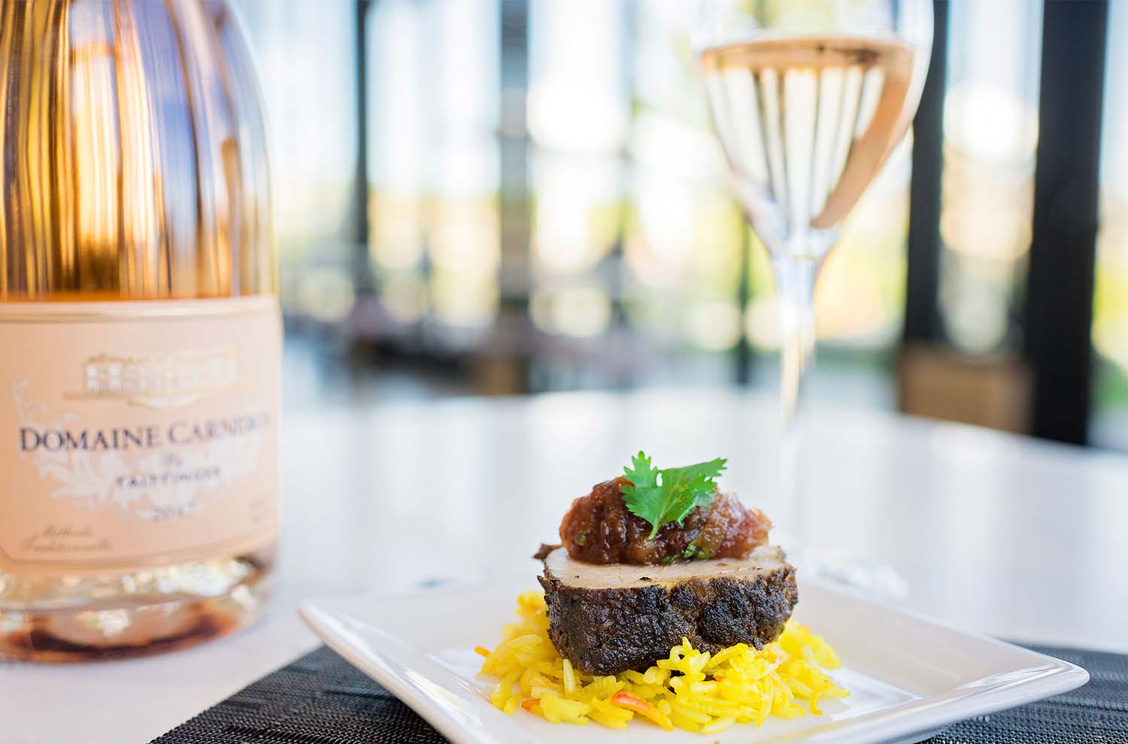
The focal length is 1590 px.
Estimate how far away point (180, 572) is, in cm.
46.6
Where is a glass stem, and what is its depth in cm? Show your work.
Position in the image: (794, 380)
Opposite edges: (796, 258), (796, 545)
Apparent size = 545 - 258 = 287 px
Actual size ~ 9.7 cm
Distance from the camera = focal length * actual size / apparent size = 1590 * 9.7 / 287 = 53.7 cm
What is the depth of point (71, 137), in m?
0.47
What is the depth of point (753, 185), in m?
0.55
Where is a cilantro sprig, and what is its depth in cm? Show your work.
Position in the image: (668, 489)
Opposite edges: (623, 498), (715, 482)
Apparent size = sqrt((715 - 623)**2 + (498 - 482)**2) = 93 px
Actual size ~ 2.5 cm
Distance from the camera = focal length * actual size / apparent size = 1590 * 2.5 / 93 = 42.7 cm
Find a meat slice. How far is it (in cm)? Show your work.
Position in the image: (665, 606)
Opposite edges: (550, 618), (798, 595)
Apparent size = sqrt((798 - 550)**2 + (618 - 595)**2) = 249 px
Actual size ~ 6.4 cm
Distance from the camera = focal length * actual size / apparent size = 1590 * 6.4 / 249 = 40.9 cm
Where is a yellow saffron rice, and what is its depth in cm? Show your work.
Position in the image: (665, 683)
Opposite edges: (482, 669), (847, 694)
Apparent size = sqrt((847 - 482)**2 + (694 - 669)**2) = 366 px
Actual size ~ 9.1 cm
Distance from the camera = focal length * actual size / apparent size = 1590 * 9.1 / 366 = 39.5 cm
